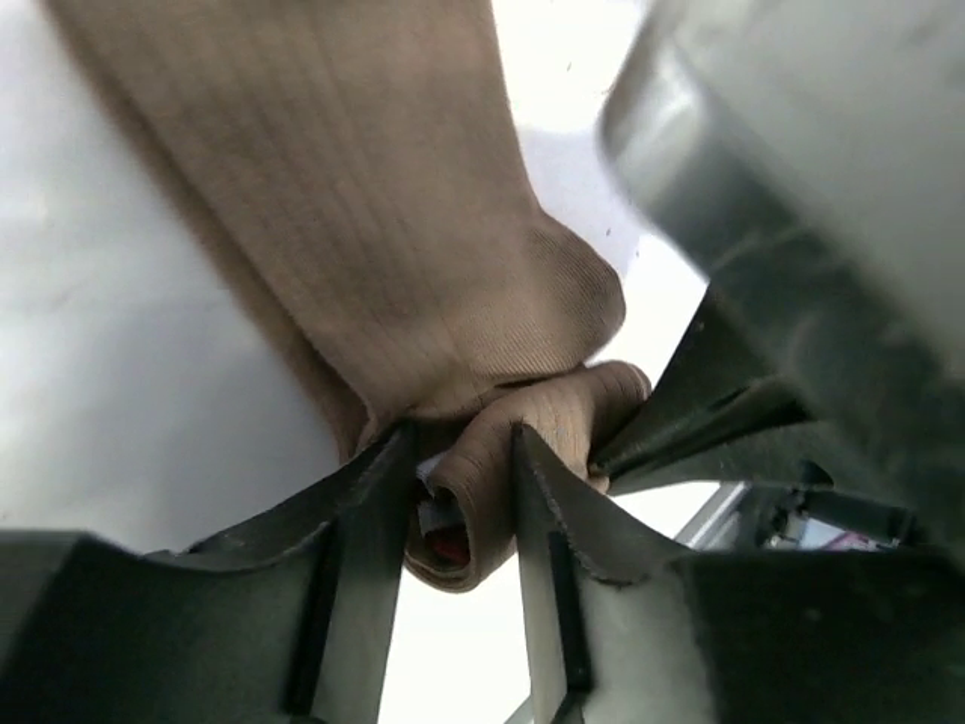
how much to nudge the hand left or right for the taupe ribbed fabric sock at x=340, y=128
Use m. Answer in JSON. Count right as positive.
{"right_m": -0.022}
